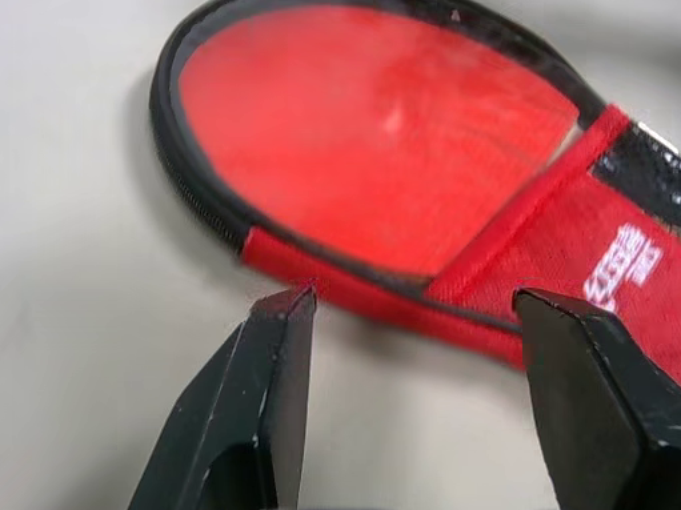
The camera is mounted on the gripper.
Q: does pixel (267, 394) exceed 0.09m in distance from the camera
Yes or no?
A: No.
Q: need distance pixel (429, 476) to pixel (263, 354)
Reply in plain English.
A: Measured in 3D, the distance from pixel (429, 476) to pixel (263, 354) is 0.074m.
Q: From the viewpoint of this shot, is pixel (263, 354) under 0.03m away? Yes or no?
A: No.
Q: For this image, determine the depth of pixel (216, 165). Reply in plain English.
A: The range from the camera to pixel (216, 165) is 0.158m.
